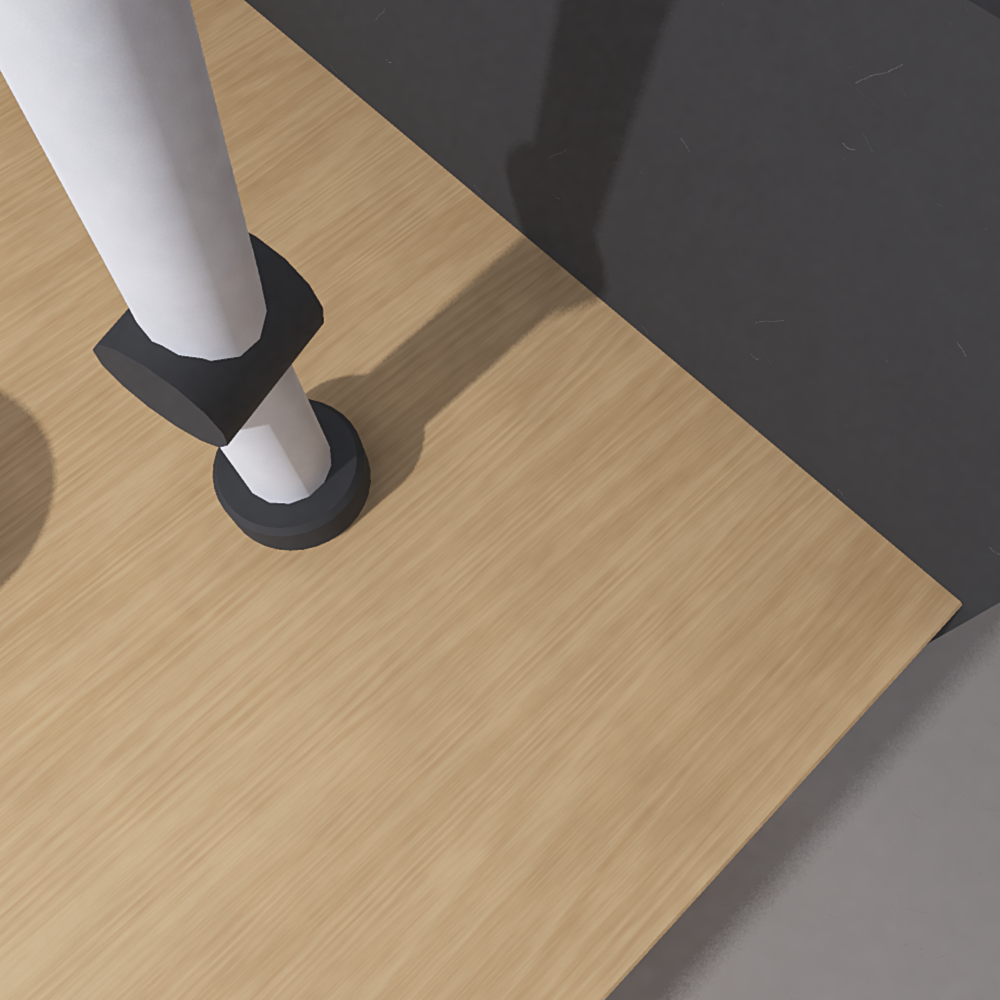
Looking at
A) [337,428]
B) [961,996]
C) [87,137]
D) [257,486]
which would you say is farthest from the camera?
[961,996]

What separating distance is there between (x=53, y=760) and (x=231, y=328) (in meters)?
0.316

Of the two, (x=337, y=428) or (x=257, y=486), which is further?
(x=337, y=428)

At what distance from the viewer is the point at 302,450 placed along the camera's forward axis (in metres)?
0.521

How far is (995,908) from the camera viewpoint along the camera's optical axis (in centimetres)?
112.4

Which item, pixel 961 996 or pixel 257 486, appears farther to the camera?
pixel 961 996

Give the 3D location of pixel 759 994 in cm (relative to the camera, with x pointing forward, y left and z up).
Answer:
(109.5, -31.5, -60.0)

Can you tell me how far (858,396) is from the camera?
1.658 ft

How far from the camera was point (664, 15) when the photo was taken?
1.398 feet

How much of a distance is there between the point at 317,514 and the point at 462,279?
220 millimetres

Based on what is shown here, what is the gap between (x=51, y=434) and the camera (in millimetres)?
626

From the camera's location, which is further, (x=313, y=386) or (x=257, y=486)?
(x=313, y=386)

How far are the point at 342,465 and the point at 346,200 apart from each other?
0.804ft

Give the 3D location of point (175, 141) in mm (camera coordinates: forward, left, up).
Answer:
(277, 100, 110)

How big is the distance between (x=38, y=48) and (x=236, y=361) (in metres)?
0.187

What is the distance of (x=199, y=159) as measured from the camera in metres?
0.293

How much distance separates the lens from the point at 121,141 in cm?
26.6

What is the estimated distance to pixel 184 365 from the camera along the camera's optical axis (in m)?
0.397

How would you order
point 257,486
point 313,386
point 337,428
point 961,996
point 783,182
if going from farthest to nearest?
point 961,996
point 313,386
point 337,428
point 257,486
point 783,182

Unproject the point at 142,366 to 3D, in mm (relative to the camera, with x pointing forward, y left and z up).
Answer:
(394, 156, 58)

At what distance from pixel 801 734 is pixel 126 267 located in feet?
1.438

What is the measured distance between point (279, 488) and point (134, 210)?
0.853 ft

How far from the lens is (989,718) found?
121.2 cm
